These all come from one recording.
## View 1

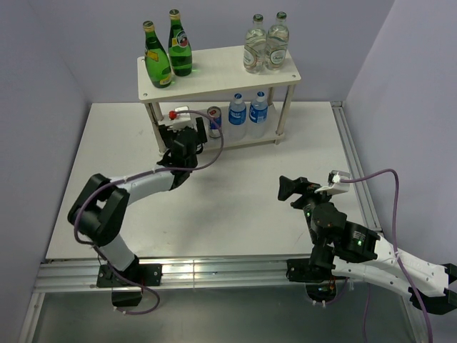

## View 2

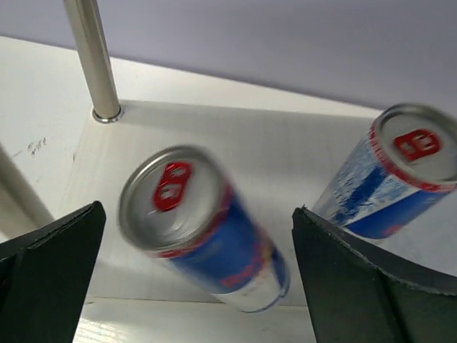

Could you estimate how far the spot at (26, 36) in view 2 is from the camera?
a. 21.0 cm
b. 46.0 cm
b
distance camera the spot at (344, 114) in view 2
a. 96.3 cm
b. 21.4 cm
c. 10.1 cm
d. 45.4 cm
d
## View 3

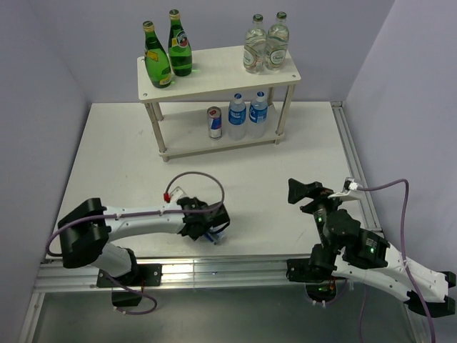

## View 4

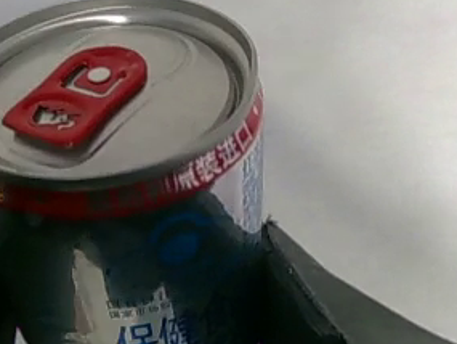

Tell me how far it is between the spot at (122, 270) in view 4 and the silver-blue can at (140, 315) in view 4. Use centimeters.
1.1 cm.
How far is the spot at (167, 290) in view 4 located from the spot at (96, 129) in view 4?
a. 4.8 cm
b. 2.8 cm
b
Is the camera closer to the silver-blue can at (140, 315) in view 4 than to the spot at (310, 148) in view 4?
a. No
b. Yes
b
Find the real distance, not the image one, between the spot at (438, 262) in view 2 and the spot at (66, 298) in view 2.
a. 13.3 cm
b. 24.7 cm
b
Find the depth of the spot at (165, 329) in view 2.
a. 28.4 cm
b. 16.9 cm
a
